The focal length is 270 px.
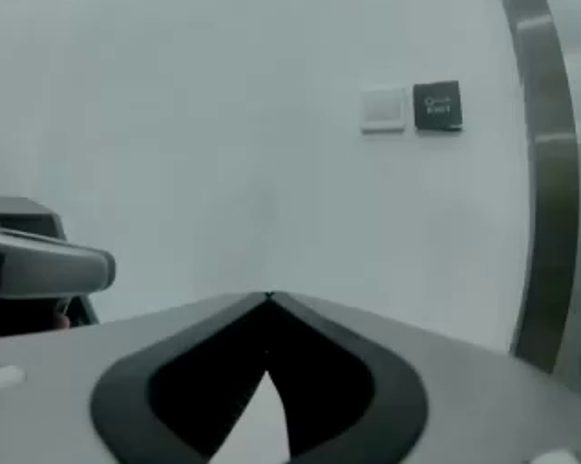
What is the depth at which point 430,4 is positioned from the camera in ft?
1.224

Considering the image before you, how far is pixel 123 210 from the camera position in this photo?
0.901 metres

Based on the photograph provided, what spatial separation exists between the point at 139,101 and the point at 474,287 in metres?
1.034

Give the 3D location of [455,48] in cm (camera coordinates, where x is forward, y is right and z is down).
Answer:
(37.6, 30.3, -30.6)

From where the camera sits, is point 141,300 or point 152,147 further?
point 141,300

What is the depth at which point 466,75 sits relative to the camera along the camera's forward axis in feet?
1.250

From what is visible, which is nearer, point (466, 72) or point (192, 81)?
point (466, 72)

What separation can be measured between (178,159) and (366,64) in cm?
55.7

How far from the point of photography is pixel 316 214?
0.564 metres

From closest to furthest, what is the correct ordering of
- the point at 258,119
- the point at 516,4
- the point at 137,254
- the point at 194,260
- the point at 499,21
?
1. the point at 516,4
2. the point at 499,21
3. the point at 258,119
4. the point at 194,260
5. the point at 137,254

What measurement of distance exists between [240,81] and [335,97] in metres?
0.251

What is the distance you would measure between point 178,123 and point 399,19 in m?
0.627

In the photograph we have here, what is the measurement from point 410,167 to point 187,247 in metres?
0.605

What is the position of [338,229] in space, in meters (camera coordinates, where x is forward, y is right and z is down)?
(0.549, 0.095, -0.004)

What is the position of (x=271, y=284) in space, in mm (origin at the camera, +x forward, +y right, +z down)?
(642, -43, 119)

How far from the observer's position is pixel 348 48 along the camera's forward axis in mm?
465

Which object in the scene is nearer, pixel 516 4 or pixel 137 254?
pixel 516 4

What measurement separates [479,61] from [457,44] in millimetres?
50

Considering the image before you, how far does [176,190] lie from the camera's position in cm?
74.8

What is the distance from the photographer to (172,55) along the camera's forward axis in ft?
2.205

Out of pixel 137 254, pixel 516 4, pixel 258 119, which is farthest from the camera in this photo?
pixel 137 254

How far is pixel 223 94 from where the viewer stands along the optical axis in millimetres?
616

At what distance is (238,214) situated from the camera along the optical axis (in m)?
0.657
